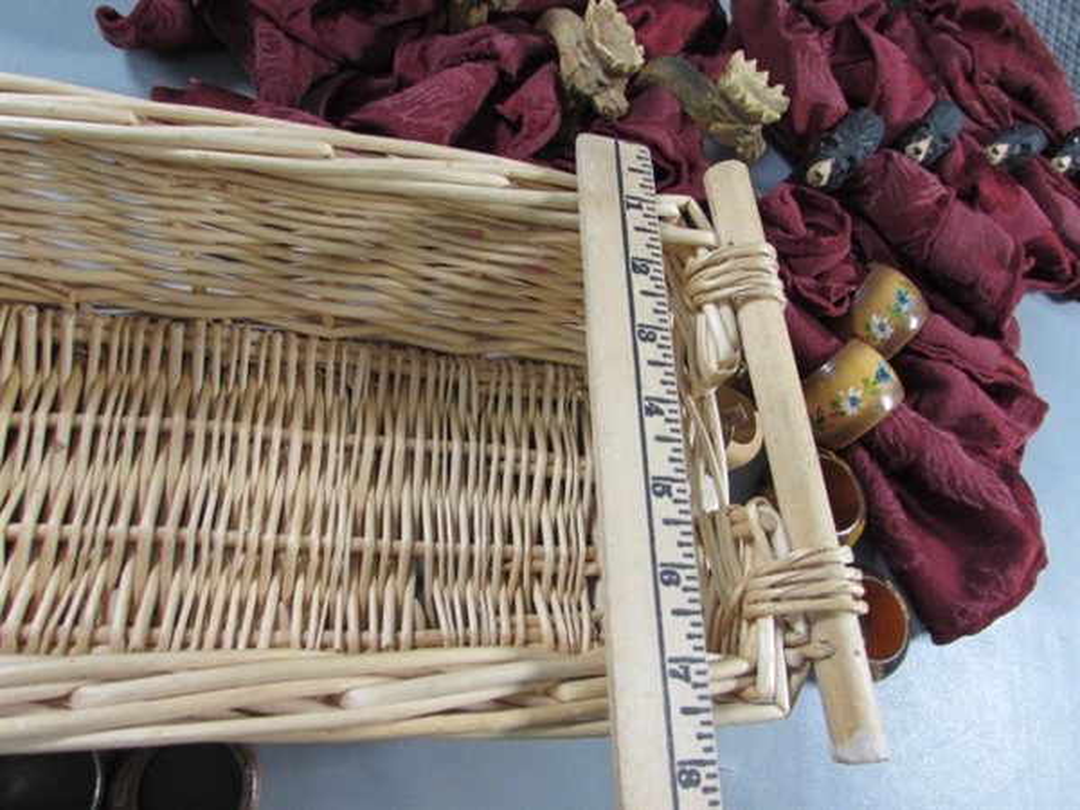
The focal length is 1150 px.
the wooden stick at (798, 474) long side:
0.173 meters.
distance from the painted floral napkin ring at (884, 625) to the black object at (841, 152):
0.206 meters.
the black object at (841, 152) estimated length:
0.046 meters.
